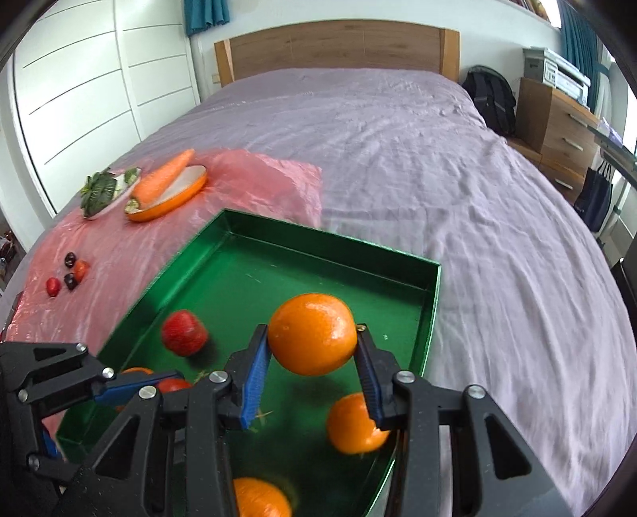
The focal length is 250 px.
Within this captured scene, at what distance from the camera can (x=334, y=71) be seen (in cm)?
91.9

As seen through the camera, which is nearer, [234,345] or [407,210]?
[234,345]

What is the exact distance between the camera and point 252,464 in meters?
0.116

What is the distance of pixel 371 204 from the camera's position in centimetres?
28.8

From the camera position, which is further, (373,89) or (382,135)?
(373,89)

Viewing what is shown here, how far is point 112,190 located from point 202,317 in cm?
45.3

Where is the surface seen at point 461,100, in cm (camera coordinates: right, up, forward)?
(66.7, 74.0, 74.6)

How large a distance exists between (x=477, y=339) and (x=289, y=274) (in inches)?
6.76

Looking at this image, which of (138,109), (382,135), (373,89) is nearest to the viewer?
(382,135)

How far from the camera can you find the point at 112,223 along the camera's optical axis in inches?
13.17

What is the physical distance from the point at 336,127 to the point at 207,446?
610mm

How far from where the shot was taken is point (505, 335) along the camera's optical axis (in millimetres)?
148

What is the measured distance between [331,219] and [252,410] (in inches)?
8.89

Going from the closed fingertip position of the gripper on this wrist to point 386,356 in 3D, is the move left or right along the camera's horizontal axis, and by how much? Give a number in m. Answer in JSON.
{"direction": "right", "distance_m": 0.029}

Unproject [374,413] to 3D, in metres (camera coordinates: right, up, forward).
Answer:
(0.021, -0.049, 0.069)

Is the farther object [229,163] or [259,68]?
[259,68]

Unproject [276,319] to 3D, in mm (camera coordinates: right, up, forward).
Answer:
(-16, -24, 108)

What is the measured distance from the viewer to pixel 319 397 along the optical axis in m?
0.148

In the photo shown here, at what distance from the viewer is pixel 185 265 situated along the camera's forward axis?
0.706 feet

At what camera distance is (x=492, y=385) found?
0.124 meters

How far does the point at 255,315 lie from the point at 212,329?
0.039 metres

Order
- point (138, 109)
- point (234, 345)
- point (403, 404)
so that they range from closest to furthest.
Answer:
1. point (403, 404)
2. point (234, 345)
3. point (138, 109)

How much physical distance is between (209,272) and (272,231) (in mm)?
75

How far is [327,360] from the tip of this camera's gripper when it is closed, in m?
0.032

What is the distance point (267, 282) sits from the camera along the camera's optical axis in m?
0.217

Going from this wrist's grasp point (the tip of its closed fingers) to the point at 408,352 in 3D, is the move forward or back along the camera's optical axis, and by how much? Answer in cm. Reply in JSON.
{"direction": "forward", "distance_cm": 3.3}

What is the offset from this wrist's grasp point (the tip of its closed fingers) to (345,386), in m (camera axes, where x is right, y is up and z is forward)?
(0.022, -0.045, 0.022)
